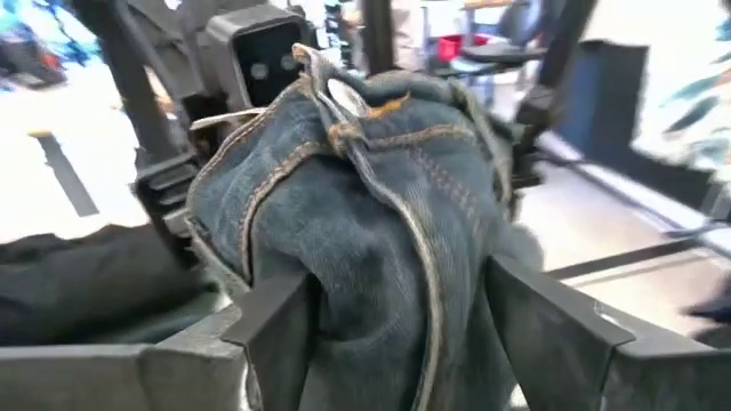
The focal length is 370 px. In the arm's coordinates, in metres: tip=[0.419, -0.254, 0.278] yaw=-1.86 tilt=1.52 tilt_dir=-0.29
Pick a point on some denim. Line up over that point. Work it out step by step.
Denim: at (346, 198)
Going straight down, the gripper lands at: (403, 273)
Gap right in the picture ≈ -0.014 m
Gap up in the picture ≈ -0.005 m (as if seen from straight overhead; perspective puts the point's pixel above the landing spot)
Picture right, in the arm's axes = (cos(yaw), sin(yaw)) = (cos(-1.86), sin(-1.86)) = (-0.285, -0.958)
Picture up, in the arm's axes = (-sin(yaw), cos(yaw)) = (0.958, -0.285)
Move = gap right × picture right + gap up × picture up = -0.014 × (-0.285, -0.958) + (-0.005) × (0.958, -0.285) = (-0.001, 0.015) m
New position = tip + move = (0.419, -0.254) + (-0.001, 0.015) = (0.418, -0.239) m
Distance to move = √((-0.001)² + 0.015²) = 0.015 m
Lined up before the move (within 0.02 m)? 0.015 < 0.02, so yes
